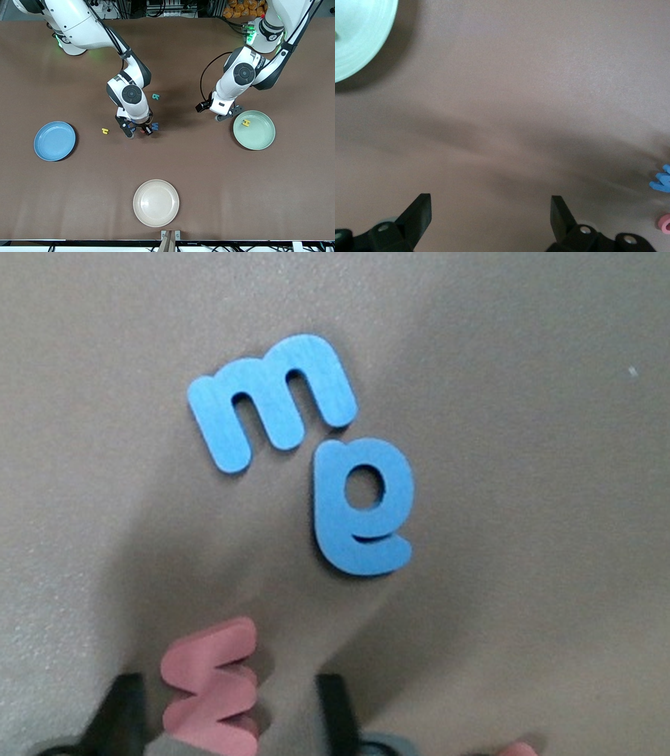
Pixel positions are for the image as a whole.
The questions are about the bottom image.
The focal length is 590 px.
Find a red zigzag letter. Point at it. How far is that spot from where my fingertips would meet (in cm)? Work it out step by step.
Where the fingertips would meet: pixel (228, 699), depth ≈ 16.4 cm
Red zigzag letter: pixel (214, 690), depth ≈ 15.1 cm
Forward = object depth − fingertip depth = 15.1 − 16.4 = -1.3 cm
Right of the fingertips ≈ -0.3 cm
Down from the fingertips ≈ -0.7 cm
Straight-line distance = √(forward² + right² + down²) = √((-1.3)² + (-0.3)² + (-0.7)²) = 1.5 cm
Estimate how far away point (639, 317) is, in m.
0.145
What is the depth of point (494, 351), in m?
0.146
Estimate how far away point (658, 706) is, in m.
0.157
